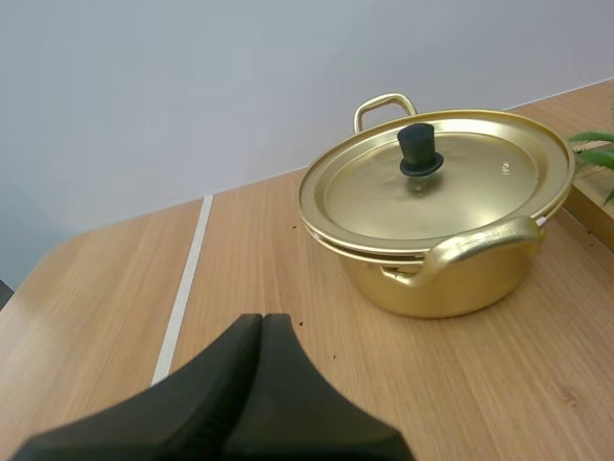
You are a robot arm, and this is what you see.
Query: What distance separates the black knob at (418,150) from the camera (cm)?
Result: 24.5 cm
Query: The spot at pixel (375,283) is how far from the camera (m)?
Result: 0.243 m
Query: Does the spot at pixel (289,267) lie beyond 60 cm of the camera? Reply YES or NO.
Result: NO
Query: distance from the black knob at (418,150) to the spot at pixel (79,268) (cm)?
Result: 38.0 cm
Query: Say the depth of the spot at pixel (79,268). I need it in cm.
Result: 44.0 cm
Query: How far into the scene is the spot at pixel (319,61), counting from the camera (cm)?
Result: 40.9 cm
